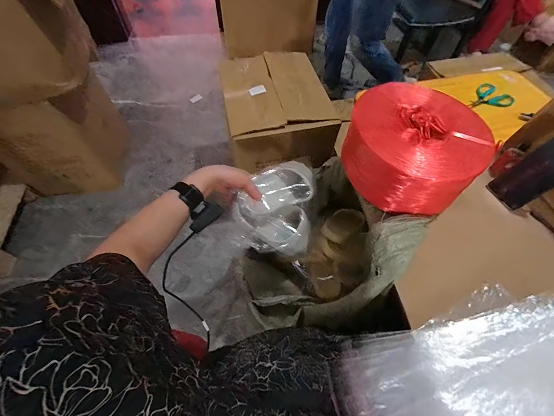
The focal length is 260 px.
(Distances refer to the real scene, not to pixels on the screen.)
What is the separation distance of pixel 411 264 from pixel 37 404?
1.902 feet

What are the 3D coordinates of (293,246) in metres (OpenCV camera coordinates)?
(0.039, 0.092, 0.628)

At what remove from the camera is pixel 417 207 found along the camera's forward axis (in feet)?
1.787

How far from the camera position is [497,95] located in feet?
2.639

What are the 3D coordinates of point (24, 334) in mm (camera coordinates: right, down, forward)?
(-146, 73, 152)

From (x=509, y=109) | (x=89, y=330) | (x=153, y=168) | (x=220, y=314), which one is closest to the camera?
(x=89, y=330)

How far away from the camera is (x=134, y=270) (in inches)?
12.62

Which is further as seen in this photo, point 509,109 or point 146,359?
point 509,109

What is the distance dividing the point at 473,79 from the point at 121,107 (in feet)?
5.943

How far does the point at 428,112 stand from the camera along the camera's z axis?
53.3 cm

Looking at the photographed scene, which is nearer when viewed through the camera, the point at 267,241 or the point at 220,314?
the point at 267,241

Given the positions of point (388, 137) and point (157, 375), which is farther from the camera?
point (388, 137)

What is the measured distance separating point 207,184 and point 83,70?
831mm

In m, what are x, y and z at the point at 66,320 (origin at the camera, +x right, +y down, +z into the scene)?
(-0.138, 0.074, 0.172)

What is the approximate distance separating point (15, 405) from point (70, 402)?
0.025 metres

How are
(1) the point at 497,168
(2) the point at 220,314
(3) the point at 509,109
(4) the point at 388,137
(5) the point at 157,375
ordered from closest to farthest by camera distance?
(5) the point at 157,375
(4) the point at 388,137
(1) the point at 497,168
(3) the point at 509,109
(2) the point at 220,314

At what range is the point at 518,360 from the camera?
15.06 inches

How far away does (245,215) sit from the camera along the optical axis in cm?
55.7

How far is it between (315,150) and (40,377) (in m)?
0.962

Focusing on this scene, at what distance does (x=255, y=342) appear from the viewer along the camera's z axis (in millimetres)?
558

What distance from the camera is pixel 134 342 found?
211 mm

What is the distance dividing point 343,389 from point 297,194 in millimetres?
386

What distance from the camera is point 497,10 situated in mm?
1835
